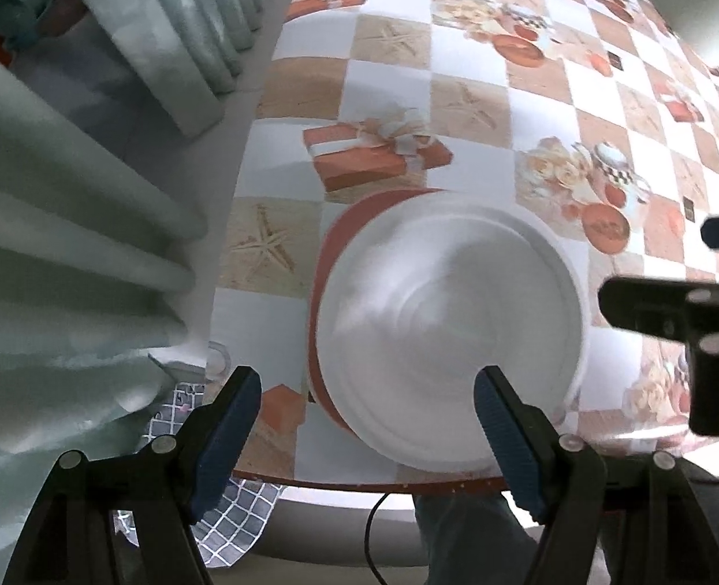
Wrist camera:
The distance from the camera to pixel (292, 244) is 0.229 meters.
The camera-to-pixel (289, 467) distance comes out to 0.214 meters.
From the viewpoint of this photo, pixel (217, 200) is 0.861 meters away.
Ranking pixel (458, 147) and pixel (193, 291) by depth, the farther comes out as pixel (193, 291).
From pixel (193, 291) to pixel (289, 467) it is 0.734 meters.
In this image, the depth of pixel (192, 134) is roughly 0.848 meters.
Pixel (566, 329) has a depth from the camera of 0.160 meters.
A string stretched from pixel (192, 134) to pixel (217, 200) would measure 0.219 meters.
